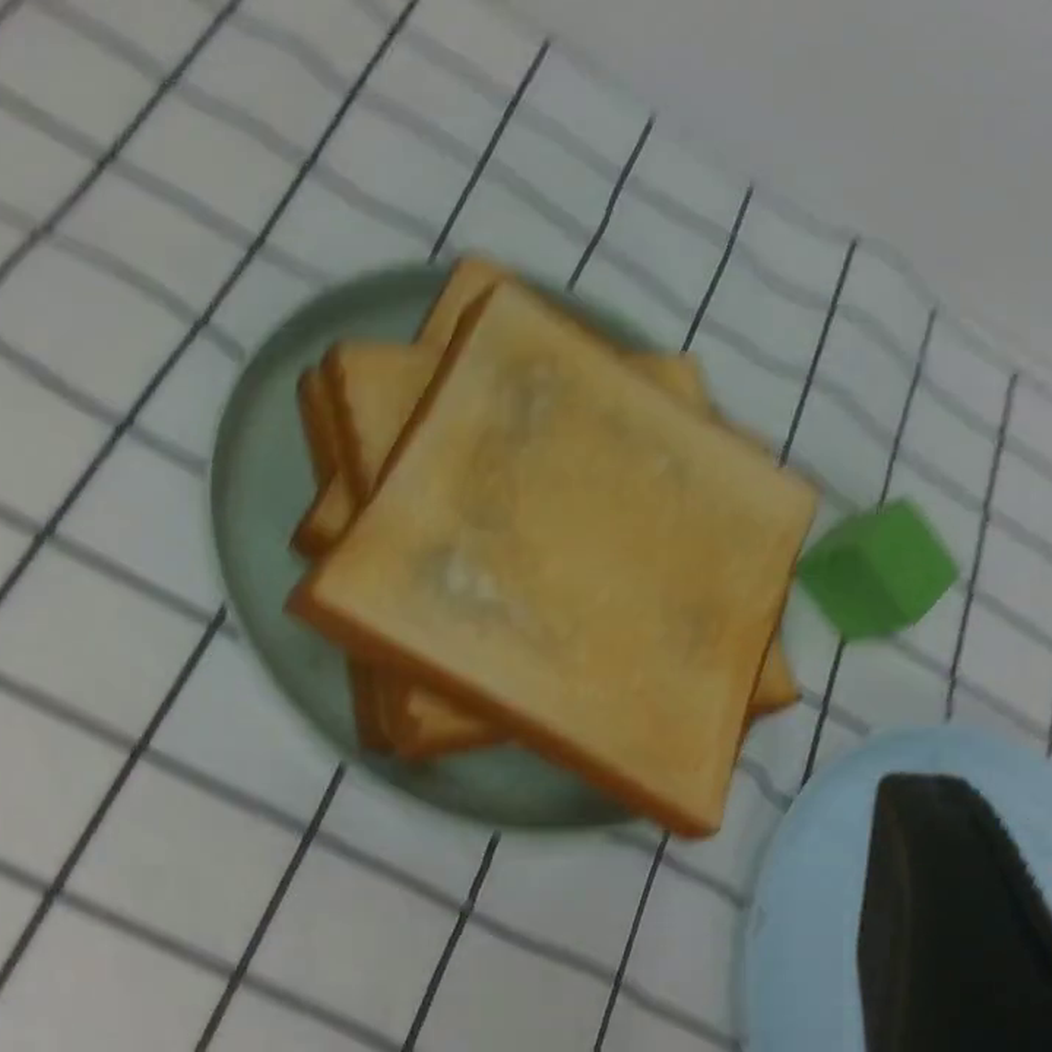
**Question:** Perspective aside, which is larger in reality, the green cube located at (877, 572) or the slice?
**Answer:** slice

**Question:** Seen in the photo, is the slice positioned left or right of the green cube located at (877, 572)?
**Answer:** left

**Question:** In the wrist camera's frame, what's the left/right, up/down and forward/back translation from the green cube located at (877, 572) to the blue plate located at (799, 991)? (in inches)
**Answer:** left: 1.2, down: 4.8, back: 1.4

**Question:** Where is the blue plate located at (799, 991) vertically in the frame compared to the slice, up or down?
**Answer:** down

